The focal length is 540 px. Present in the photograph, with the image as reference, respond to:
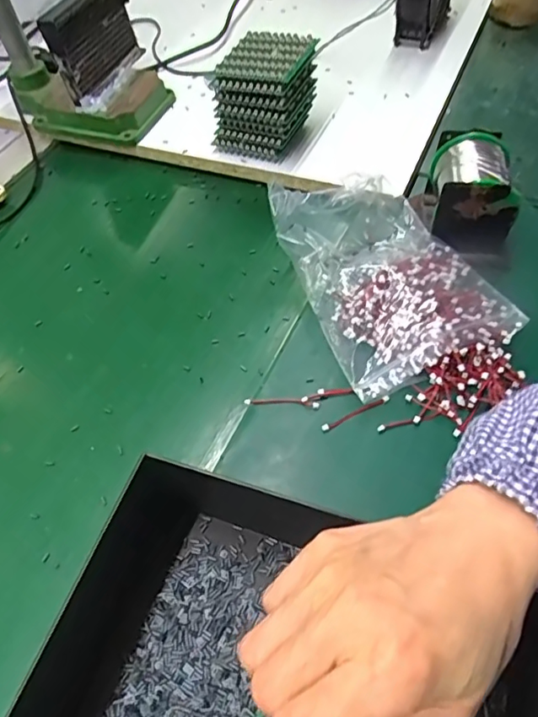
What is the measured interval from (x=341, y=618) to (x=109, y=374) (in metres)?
0.319

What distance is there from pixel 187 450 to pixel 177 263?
20.6 cm

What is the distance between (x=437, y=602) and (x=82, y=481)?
0.936 feet

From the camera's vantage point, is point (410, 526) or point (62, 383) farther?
point (62, 383)

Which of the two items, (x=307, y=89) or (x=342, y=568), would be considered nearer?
(x=342, y=568)

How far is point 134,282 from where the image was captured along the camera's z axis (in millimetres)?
524

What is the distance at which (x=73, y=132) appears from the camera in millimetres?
638

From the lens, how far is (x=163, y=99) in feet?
2.138

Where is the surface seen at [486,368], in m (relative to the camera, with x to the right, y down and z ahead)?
(0.169, 0.008, 0.420)

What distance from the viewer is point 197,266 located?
52.7 centimetres

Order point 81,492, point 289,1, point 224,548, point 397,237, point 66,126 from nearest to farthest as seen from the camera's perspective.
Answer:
point 224,548 → point 81,492 → point 397,237 → point 66,126 → point 289,1

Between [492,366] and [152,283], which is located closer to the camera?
[492,366]

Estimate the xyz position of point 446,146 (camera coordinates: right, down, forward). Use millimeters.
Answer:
(158, -188, 479)

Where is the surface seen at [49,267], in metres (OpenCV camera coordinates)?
(-0.222, -0.092, 0.545)

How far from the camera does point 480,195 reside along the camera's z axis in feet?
1.438

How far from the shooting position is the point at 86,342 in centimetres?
47.7

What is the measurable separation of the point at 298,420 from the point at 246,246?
20.4 centimetres

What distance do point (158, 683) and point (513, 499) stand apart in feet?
0.735

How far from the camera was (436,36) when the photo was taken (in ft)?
2.290

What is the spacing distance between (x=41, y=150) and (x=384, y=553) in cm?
63.2

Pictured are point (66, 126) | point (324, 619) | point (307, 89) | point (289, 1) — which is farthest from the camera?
point (289, 1)

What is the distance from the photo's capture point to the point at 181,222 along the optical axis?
0.562 metres

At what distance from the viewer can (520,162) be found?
579 millimetres
